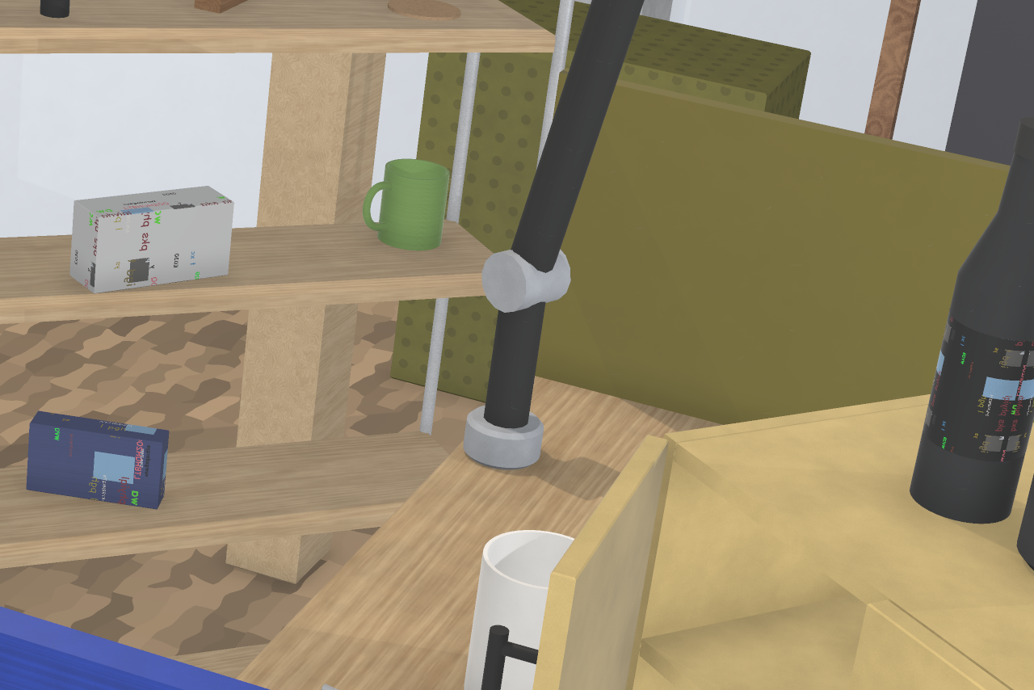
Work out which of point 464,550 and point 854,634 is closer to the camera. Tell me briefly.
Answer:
I'd say point 854,634.
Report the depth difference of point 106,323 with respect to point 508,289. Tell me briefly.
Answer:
That's about 2.18 meters.
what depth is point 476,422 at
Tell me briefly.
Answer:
1.90 meters.
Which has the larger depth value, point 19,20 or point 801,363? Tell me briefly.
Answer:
That would be point 19,20.
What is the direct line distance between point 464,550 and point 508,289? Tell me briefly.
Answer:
0.23 meters
